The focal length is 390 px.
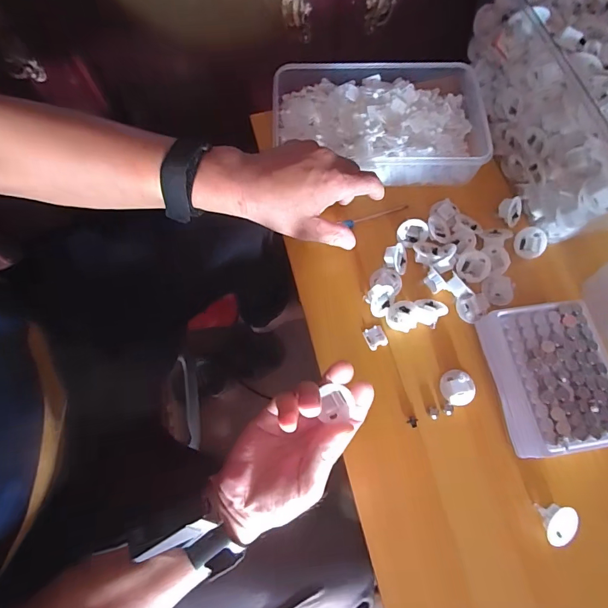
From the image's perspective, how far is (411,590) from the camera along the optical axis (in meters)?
0.336

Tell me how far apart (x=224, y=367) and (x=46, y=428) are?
495mm

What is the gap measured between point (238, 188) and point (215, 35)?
32.4 centimetres

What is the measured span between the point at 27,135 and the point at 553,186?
47.6cm

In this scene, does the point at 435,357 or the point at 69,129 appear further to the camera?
the point at 435,357

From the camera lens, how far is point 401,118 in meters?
0.451

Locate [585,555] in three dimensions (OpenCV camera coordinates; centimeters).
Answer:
(24.0, 21.4, 33.0)

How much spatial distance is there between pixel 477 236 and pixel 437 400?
0.592 feet

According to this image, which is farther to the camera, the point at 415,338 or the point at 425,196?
the point at 425,196

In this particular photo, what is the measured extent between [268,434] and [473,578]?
8.45 inches

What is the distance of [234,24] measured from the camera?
515 millimetres

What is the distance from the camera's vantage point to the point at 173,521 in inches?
10.85

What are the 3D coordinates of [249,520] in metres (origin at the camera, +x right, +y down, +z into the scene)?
(-0.044, 0.173, 0.311)

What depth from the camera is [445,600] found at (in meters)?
0.328

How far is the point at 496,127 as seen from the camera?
0.448 m

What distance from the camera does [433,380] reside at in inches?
15.04

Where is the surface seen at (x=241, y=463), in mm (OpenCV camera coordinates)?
(-51, 130, 314)

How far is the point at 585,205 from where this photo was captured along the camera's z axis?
1.186 ft

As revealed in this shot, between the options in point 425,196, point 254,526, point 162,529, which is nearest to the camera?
point 162,529

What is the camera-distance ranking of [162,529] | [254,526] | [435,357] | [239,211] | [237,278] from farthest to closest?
[237,278]
[435,357]
[239,211]
[254,526]
[162,529]

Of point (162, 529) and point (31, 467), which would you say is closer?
point (162, 529)

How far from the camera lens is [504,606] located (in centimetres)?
31.9

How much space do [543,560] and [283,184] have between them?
1.286 ft
